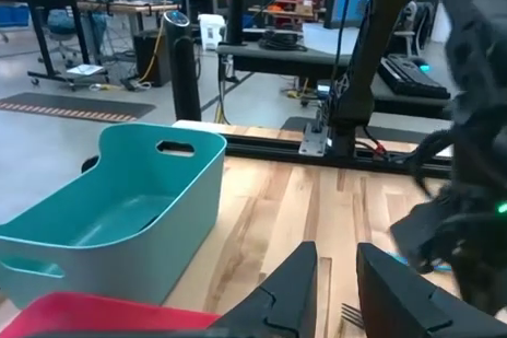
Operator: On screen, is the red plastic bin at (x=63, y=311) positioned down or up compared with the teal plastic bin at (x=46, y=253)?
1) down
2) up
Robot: 1) down
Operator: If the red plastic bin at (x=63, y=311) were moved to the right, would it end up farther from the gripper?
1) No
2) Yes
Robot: 1) No
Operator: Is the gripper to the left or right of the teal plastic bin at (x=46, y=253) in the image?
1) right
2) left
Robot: 1) right
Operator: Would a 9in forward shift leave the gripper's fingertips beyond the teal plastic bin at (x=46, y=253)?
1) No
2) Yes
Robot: 2) Yes
